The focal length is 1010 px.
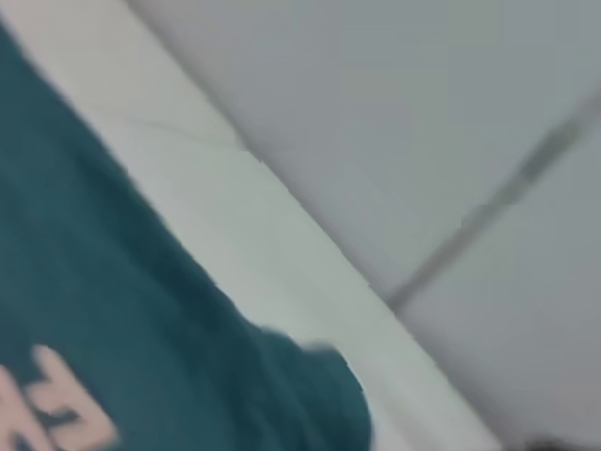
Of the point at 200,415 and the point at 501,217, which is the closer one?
the point at 200,415

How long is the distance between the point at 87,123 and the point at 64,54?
0.119 meters

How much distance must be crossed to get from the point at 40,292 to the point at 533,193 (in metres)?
0.480

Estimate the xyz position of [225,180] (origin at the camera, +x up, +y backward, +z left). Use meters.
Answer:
(0.034, -0.771, 0.057)

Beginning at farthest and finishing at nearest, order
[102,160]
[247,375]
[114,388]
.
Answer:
[102,160], [247,375], [114,388]

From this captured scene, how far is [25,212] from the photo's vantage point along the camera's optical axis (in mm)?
487

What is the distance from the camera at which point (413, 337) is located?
84.6 cm

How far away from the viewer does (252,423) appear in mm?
485

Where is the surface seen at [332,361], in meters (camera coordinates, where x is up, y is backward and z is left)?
(-0.076, -0.567, -0.018)

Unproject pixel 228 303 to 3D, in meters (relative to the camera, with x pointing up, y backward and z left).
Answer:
(-0.041, -0.535, 0.037)

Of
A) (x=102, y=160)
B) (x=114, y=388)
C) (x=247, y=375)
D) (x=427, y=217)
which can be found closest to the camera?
(x=114, y=388)

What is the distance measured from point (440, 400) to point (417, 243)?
13.9cm

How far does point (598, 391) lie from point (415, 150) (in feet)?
0.796

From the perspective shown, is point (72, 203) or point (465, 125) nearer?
point (72, 203)

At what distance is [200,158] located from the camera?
76.4 cm

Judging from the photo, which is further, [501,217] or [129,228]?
[501,217]

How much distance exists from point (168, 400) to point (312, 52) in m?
0.493

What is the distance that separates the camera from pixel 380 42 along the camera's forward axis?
86.4 centimetres

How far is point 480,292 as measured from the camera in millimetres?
831

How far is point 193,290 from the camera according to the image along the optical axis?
20.97 inches

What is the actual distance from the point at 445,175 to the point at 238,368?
387 millimetres

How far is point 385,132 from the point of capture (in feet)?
2.828

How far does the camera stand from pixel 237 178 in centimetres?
79.8
